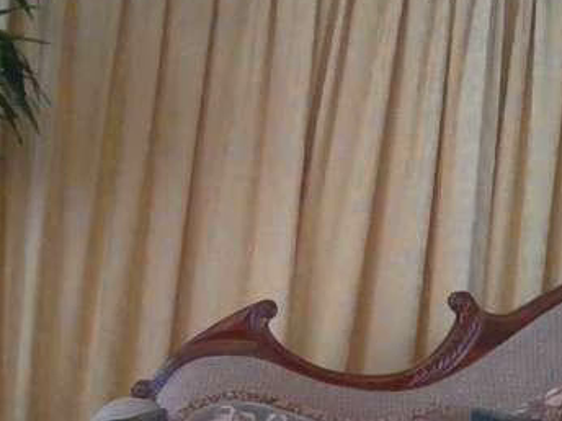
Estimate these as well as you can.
<question>Quick one: depth of the spot at x=36, y=28? Report lengths in feet. Answer in JSON.</question>
<answer>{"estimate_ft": 7.7}</answer>
<question>How far does the spot at x=363, y=237 lie from the point of view of this shot? Report lengths in feet. Answer in JSON.</question>
<answer>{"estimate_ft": 7.7}</answer>
<question>How far away does the spot at x=100, y=250 sit from the point where this was shot? Report lengths in feet. Answer in JSON.</question>
<answer>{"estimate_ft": 7.6}</answer>
